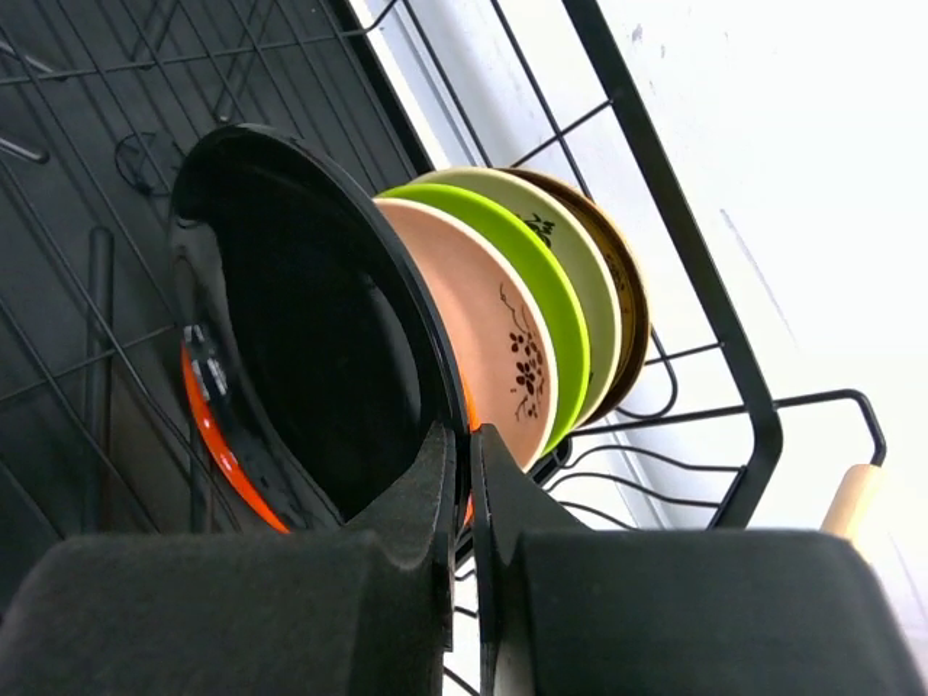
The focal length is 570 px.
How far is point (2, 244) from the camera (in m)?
0.246
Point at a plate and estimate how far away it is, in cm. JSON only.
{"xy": [490, 315], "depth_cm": 25.0}
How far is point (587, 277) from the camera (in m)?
0.256
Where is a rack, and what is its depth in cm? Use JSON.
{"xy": [113, 86], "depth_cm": 28.5}
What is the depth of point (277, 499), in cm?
22.6
